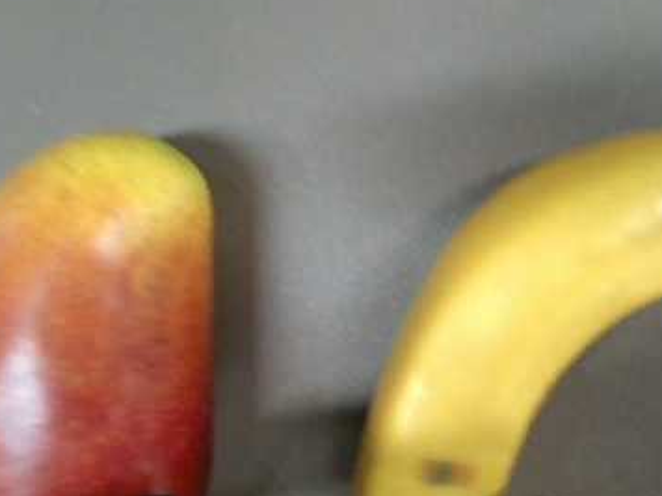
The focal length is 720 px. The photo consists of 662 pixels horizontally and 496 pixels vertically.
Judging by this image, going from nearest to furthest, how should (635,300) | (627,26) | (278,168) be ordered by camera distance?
(635,300)
(627,26)
(278,168)

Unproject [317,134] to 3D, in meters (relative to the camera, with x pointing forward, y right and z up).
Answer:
(0.188, -0.003, 0.029)

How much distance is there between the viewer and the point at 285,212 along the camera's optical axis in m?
0.19

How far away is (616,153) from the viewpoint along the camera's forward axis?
148mm

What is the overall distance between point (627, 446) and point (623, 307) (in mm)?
51

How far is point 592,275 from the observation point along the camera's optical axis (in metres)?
0.14

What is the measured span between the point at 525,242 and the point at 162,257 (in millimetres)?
77

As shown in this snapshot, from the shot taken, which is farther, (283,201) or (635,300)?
(283,201)

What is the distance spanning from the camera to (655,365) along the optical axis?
17.3 centimetres

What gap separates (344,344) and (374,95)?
6.5cm

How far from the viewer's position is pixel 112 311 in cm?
15.3

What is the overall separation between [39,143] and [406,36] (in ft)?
0.34

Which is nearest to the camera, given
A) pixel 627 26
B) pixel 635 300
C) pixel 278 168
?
pixel 635 300

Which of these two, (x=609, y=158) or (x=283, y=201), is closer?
(x=609, y=158)

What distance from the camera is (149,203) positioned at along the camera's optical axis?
0.16 metres

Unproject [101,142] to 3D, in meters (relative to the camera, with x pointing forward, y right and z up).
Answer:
(0.162, -0.049, 0.023)

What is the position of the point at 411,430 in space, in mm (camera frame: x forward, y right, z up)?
(148, 17, -38)

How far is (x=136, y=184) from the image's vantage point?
157 millimetres

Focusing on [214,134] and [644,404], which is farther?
[214,134]

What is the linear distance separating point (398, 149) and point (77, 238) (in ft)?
0.26

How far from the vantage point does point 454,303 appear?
0.15 meters

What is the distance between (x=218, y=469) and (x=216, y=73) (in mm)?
107

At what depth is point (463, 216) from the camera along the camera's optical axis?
18.1 cm
